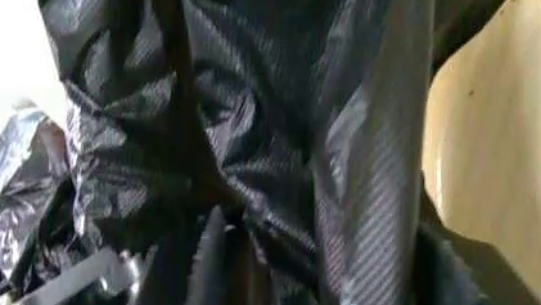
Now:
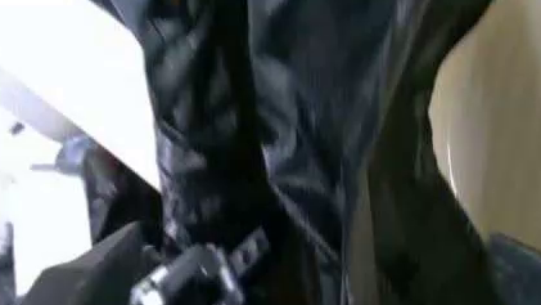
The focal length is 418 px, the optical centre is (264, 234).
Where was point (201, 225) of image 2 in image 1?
[116, 220]
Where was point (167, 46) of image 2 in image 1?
out of view
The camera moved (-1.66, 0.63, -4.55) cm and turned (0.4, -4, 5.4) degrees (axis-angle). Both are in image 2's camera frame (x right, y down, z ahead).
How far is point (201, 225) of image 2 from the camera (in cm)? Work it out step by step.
Same point in image 1: (116, 220)
Lens distortion: small
Without the rotation = (116, 220) rotated by (-0.4, 4, -5.4) degrees = (148, 236)
Shift in x = 148 - 201 = -53 px
Pixels from centre = 148 - 264 = -116 px
Depth = (focal length * move right - pixels from centre * move ahead) / shift = (418 * (-1.66) - (-116) * (-4.55)) / (-53) = (-693.88 - 527.8) / (-53) = -1221.68 / (-53) = 23.1 cm
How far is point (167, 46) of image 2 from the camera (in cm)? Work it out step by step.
Same point in image 1: out of view, so can't triangulate
Estimated depth ≈ 18.3 cm
